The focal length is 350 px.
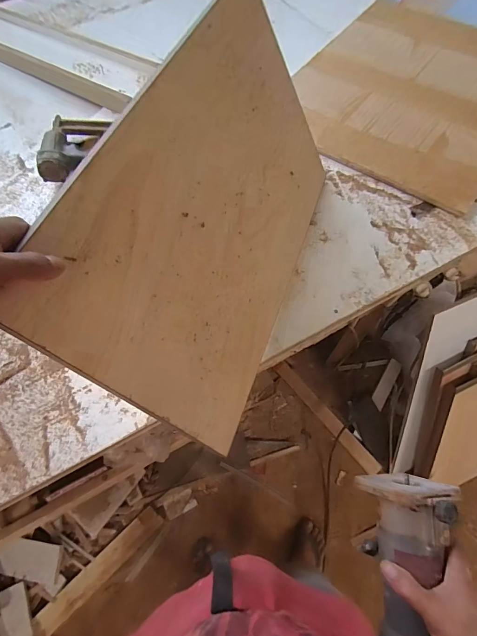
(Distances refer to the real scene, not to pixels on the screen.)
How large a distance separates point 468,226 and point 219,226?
0.527 meters

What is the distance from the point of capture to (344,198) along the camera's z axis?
0.737 meters

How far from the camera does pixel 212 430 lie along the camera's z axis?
0.455 m

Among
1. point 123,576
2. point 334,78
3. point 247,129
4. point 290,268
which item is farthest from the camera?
point 123,576

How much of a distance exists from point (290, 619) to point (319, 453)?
3.070 ft

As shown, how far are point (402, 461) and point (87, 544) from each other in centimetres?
103.8

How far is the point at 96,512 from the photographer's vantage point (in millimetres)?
1080

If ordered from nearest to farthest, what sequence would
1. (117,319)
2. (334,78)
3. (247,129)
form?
(117,319) < (247,129) < (334,78)

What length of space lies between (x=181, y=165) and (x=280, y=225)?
0.785ft

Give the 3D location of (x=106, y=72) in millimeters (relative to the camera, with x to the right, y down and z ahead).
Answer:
(-337, -623, 888)

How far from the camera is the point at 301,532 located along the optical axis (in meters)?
1.109

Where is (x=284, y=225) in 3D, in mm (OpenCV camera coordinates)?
(77, -158, 606)

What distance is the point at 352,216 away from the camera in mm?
714

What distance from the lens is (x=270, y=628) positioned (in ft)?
1.019

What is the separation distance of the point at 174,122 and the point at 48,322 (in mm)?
259

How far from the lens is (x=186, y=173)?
1.345 ft

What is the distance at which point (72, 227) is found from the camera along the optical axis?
0.968ft

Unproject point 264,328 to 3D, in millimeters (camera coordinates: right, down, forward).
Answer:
(40, 17, 559)

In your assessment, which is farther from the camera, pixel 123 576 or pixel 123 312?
pixel 123 576

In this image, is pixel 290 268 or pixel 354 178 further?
pixel 354 178

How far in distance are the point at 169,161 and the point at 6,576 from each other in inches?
52.41

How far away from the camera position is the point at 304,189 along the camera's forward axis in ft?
2.178

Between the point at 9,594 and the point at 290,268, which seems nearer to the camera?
the point at 290,268
